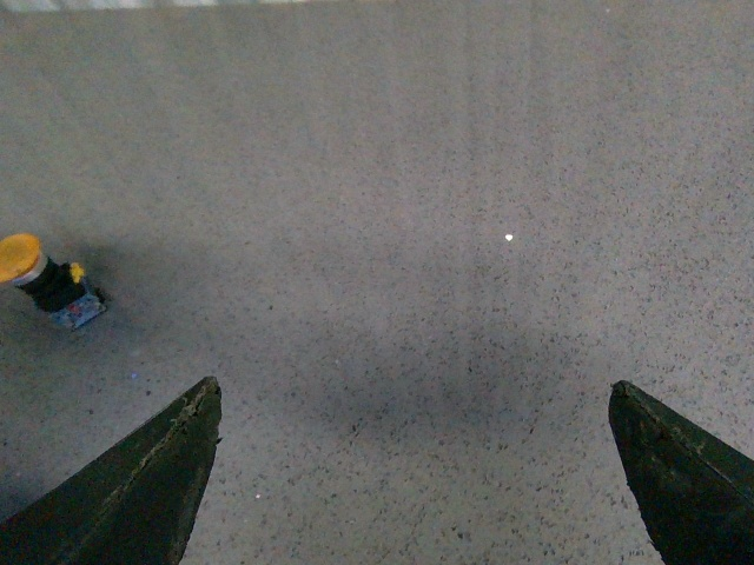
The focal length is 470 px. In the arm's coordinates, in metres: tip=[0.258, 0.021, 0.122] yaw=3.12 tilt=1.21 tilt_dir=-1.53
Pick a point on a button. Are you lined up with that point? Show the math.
Button: at (46, 283)
Where the gripper would land if lowered vertically: (444, 544)
Offset right in the picture ≈ -0.254 m
Offset up in the picture ≈ 0.153 m
Picture right, in the arm's axes = (cos(yaw), sin(yaw)) = (cos(3.12), sin(3.12)) = (-1.000, 0.022)
Picture up, in the arm's axes = (-sin(yaw), cos(yaw)) = (-0.022, -1.000)
Move = offset right * picture right + offset up * picture up = -0.254 * (-1.000, 0.022) + 0.153 * (-0.022, -1.000) = (0.251, -0.159) m
Target = tip + move = (0.258, 0.021) + (0.251, -0.159) = (0.509, -0.138) m
Length of the move = sqrt(0.251^2 + (-0.159)^2) = 0.297 m
Lined up (within 0.02 m)? 0.297 >= 0.02, so no
